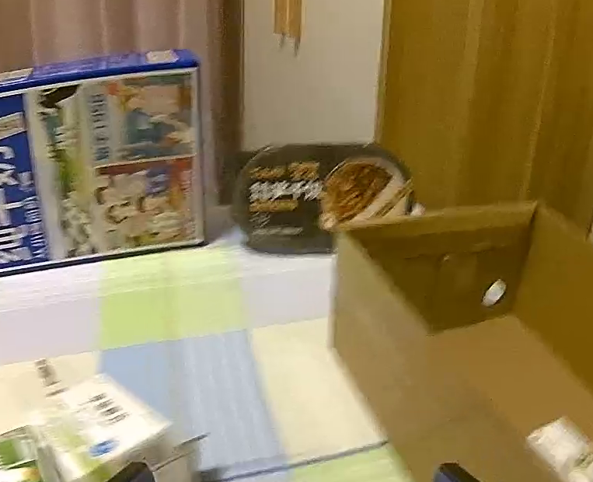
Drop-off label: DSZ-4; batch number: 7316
Prompt: What's the as-the-crow-flies distance from the point @ 74,165 to the black meal tray @ 323,196, in m? A rough figure will do. Leave out the unit.
Response: 0.3

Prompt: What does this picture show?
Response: It shows an open cardboard box, a dark food package, a blue-edged box with pictures on it and some small cartons on a checked cloth, with wooden panels and a curtain behind.

Prompt: I want to know how far the point @ 74,165 is from the camera. (in m) A rough figure will do. Leave out the unit.
Response: 0.6

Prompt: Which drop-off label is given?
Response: The drop-off label is DSZ-4.

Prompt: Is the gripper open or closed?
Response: Open, with its tips apart.

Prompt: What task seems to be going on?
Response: Possibly packing items into a box.

